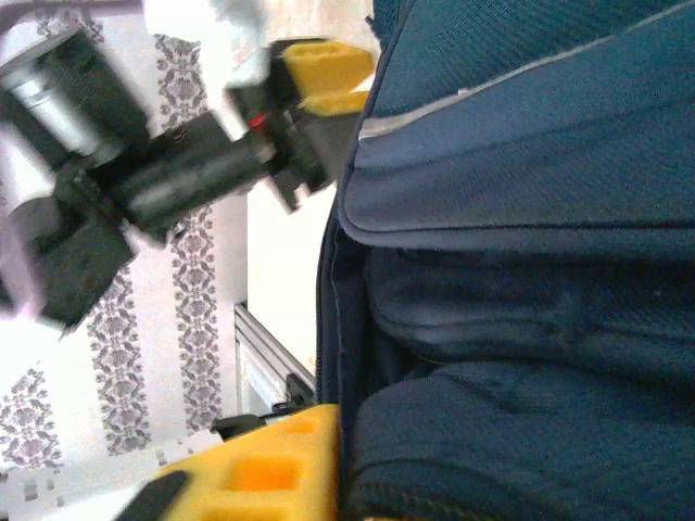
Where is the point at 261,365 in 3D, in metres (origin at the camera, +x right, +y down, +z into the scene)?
(-0.147, 0.170, 0.725)

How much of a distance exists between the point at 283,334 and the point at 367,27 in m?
0.42

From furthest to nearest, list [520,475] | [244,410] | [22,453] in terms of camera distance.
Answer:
1. [244,410]
2. [22,453]
3. [520,475]

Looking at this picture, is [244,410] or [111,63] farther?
[244,410]

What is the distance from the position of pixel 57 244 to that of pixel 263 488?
24.2 centimetres

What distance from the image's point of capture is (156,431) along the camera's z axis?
2.541 ft

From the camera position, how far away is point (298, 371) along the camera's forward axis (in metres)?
0.60

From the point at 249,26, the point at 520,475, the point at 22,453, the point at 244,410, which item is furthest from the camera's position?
the point at 244,410

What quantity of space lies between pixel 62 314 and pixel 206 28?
0.19 m

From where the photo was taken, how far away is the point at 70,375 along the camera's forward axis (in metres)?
0.65

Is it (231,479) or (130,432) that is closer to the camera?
(231,479)

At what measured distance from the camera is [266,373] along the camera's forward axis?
707 mm

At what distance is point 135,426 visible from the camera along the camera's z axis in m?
0.75

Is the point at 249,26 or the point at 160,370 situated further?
the point at 160,370

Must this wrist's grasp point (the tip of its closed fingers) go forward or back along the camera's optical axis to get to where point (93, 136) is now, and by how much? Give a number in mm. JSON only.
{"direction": "forward", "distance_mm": 148}

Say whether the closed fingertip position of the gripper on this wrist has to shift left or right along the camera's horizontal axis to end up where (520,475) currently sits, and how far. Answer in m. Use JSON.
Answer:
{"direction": "right", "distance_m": 0.025}

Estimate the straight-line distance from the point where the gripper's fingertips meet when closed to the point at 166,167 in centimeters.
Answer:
23.1

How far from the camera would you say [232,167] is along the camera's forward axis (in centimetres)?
27.1

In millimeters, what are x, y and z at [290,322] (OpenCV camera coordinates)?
(-81, 82, 605)

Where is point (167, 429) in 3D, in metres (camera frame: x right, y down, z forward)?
(-0.334, 0.305, 0.787)

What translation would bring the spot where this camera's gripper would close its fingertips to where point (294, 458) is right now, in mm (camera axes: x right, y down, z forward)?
(-9, -4, -24)

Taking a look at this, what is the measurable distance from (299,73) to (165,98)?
1.369ft

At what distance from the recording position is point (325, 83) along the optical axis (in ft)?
0.96

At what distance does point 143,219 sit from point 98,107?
72 millimetres

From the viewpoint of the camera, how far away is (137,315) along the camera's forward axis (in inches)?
26.93

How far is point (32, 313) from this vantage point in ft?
0.84

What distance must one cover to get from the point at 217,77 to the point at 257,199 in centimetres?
40.2
